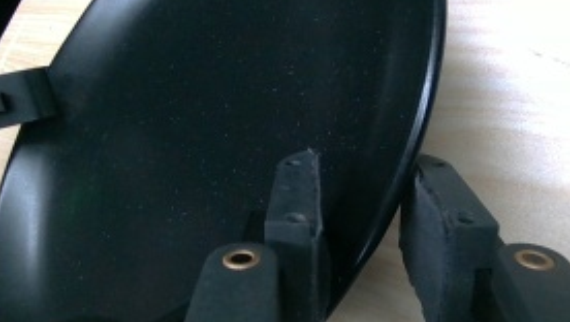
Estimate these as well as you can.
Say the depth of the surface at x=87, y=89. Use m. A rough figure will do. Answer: 0.23 m
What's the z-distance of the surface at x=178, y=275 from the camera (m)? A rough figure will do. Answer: 0.17 m
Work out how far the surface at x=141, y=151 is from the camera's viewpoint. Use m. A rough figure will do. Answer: 0.20 m
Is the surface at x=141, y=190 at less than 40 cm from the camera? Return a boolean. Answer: true
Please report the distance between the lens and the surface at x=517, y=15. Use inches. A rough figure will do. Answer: 6 in
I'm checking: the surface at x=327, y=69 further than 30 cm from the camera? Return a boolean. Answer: false
